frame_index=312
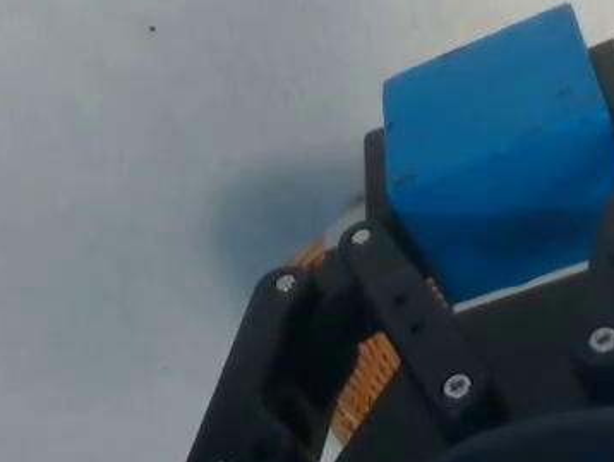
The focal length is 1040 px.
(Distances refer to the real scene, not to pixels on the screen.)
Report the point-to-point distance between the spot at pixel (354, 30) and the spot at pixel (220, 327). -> About 17.5 cm
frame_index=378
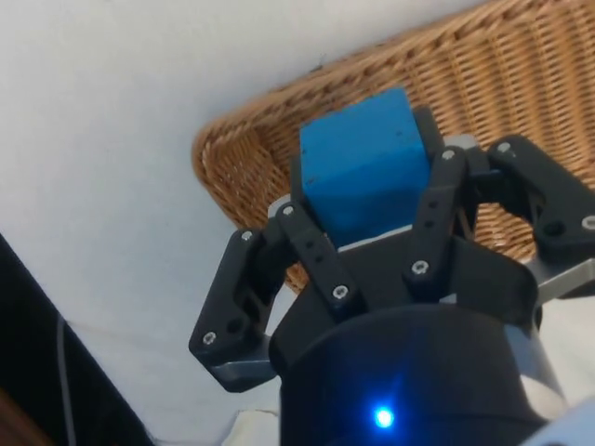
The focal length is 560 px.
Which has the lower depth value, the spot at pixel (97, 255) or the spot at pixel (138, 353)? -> The spot at pixel (97, 255)
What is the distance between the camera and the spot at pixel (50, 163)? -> About 44.7 cm
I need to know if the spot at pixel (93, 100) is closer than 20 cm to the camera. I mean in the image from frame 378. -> Nope
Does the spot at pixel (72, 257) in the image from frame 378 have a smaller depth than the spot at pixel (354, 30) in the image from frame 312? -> Nope
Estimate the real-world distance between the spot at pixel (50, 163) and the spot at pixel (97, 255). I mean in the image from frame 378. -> About 10.4 cm
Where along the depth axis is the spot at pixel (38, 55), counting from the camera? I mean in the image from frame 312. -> About 42.8 cm
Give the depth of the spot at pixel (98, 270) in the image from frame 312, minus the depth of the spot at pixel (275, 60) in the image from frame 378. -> 12.1 cm
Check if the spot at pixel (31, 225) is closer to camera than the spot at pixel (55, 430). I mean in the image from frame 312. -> Yep
